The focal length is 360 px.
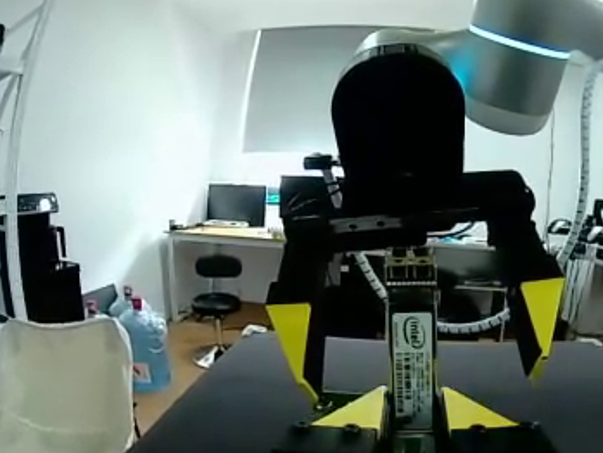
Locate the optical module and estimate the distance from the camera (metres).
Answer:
(408, 331), 0.106 metres

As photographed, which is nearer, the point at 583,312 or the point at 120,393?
the point at 120,393

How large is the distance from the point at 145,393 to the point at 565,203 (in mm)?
3339

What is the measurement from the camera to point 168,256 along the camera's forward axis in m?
2.803

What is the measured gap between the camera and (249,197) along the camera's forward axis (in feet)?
10.434

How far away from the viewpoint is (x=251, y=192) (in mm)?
3176

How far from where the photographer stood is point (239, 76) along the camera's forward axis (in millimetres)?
3277

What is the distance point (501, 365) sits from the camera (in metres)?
0.481

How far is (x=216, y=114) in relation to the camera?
3.344 meters

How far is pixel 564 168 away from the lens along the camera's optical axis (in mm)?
2447

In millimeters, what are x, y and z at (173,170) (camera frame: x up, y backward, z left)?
(455, -2830, 1066)

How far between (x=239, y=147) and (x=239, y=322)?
1531 millimetres

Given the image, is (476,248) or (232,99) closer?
(476,248)

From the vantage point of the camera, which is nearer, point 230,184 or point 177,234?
point 177,234

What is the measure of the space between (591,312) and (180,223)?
3170 mm

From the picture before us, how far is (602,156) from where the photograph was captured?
225.4 cm

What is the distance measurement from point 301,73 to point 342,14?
0.639m

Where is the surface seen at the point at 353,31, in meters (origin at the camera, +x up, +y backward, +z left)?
(1.748, -2.930, -0.351)
